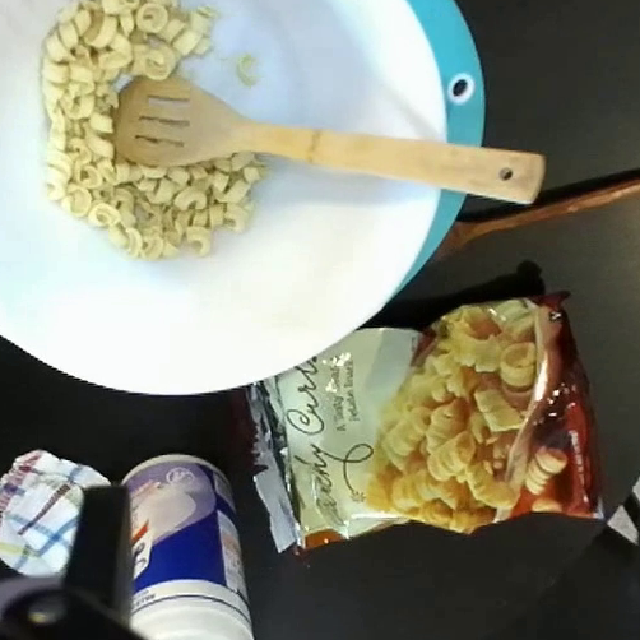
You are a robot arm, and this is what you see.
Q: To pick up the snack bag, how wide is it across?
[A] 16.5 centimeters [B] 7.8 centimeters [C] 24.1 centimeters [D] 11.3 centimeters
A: [A] 16.5 centimeters
